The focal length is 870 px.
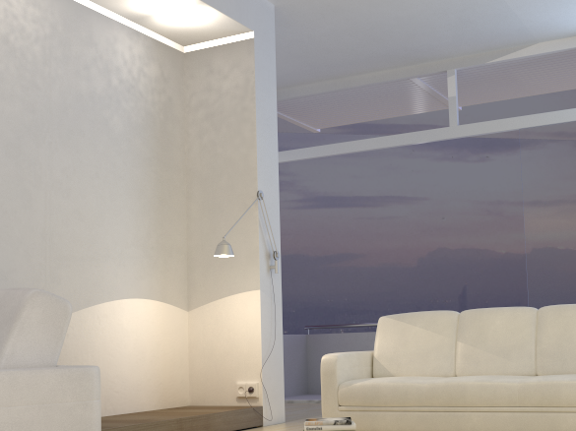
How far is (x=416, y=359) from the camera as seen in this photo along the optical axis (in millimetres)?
6270

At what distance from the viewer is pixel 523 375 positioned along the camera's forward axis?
19.3 ft

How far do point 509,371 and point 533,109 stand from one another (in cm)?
1017

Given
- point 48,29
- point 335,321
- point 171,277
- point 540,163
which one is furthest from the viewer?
point 335,321

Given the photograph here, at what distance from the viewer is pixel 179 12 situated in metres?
6.91

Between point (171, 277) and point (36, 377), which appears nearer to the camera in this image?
point (36, 377)

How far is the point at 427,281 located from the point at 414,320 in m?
7.65

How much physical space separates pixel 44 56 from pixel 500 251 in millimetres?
9759

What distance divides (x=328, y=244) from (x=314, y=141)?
1.67m

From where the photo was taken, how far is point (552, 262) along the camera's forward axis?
8449mm

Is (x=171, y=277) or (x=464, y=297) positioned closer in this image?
(x=171, y=277)

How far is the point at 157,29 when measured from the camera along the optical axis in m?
7.26

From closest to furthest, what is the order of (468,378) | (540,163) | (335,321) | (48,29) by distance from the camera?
1. (468,378)
2. (48,29)
3. (540,163)
4. (335,321)

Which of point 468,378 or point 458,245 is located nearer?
point 468,378

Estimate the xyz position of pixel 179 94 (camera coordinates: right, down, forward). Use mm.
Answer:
(-919, -1024, 7552)

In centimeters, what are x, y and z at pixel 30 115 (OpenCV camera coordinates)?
(-173, -67, 601)

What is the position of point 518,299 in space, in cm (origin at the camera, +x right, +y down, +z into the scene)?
(380, 139, 1421)

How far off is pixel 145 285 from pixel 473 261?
8.39 metres

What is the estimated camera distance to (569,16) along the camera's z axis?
26.4 ft

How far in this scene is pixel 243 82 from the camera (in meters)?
7.33

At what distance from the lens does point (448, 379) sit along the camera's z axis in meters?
5.67

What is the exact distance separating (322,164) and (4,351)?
11256 millimetres

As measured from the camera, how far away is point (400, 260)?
13.9 m
